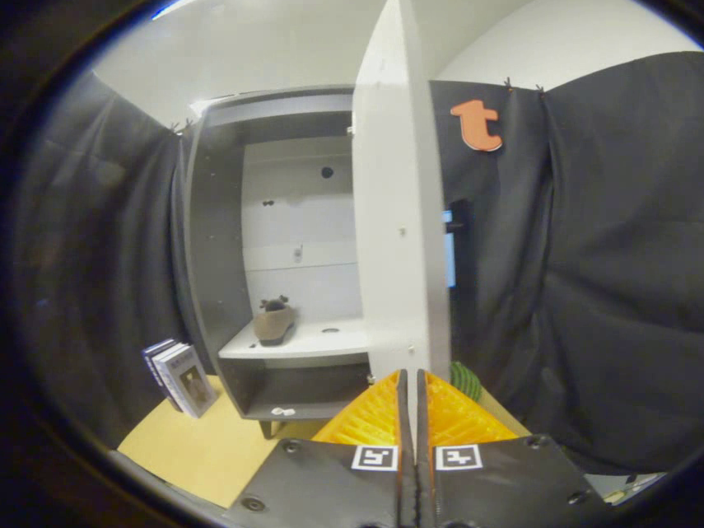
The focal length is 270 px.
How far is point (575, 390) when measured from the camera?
60.1cm

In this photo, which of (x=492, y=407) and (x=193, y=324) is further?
(x=193, y=324)

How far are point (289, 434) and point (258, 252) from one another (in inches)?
23.21

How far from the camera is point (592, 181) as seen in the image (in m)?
0.537

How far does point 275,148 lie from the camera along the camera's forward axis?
75.2 cm

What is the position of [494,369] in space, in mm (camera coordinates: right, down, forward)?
(544, 493, 891)

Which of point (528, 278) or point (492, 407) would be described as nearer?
point (492, 407)

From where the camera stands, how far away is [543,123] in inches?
26.17

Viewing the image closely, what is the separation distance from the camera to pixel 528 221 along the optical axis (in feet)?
2.419

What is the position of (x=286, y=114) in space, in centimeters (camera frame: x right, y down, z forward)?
(-15.7, -35.1, 47.3)

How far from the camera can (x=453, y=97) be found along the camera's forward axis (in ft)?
2.490

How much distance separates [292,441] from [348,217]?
74.6cm

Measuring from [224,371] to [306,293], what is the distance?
0.363 meters

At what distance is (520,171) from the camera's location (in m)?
0.723

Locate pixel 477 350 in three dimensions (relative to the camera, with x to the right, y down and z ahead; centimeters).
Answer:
(45.6, 37.9, 88.3)

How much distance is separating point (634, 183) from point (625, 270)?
0.293 meters

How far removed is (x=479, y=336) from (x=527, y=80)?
1260mm

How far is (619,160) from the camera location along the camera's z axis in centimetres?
41.7

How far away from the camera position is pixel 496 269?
80.7 centimetres

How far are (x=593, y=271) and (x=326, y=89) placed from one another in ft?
2.977
